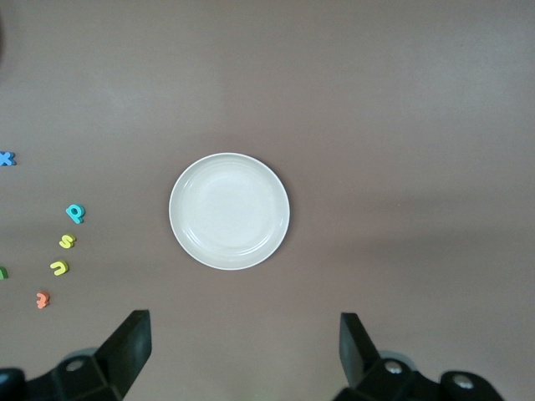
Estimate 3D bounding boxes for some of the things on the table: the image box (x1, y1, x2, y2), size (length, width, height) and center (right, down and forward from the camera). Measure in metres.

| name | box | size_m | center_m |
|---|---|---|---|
| white plate | [169, 153, 290, 270] | [0.196, 0.195, 0.018] | [-0.064, 0.022, 0.550] |

